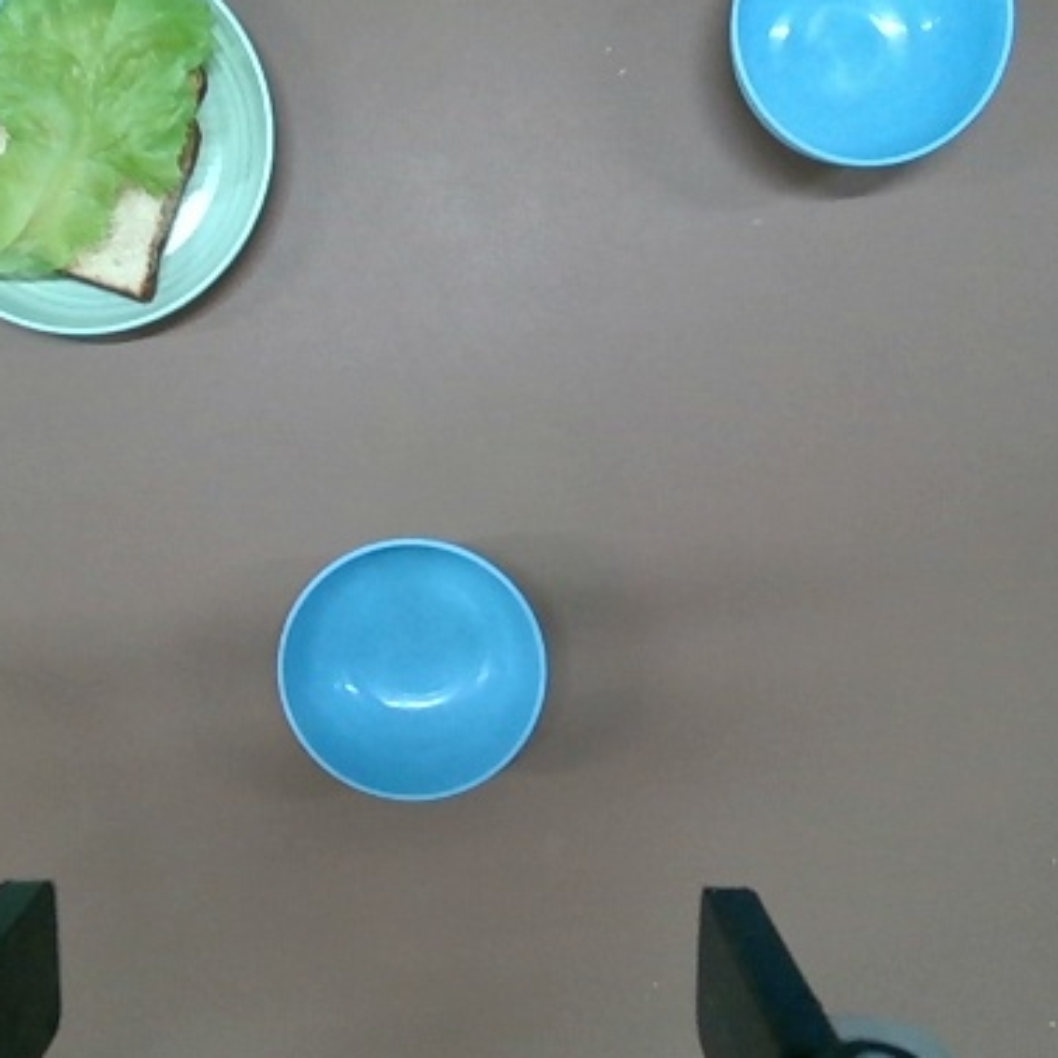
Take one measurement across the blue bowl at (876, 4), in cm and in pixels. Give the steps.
True size ~ 13.0 cm
Edges: (733, 18), (1014, 18)
Size in the image = 1014 - 733 = 281 px
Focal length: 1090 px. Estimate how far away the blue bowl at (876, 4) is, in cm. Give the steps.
Depth = focal length * true size / size in the image = 1090 * 13.0 / 281 = 50.4 cm
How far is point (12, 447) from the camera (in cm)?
58.2
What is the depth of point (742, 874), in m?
0.609
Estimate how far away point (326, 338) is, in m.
0.574
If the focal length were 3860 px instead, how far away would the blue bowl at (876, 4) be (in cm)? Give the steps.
Depth = focal length * true size / size in the image = 3860 * 13.0 / 281 = 178.6 cm
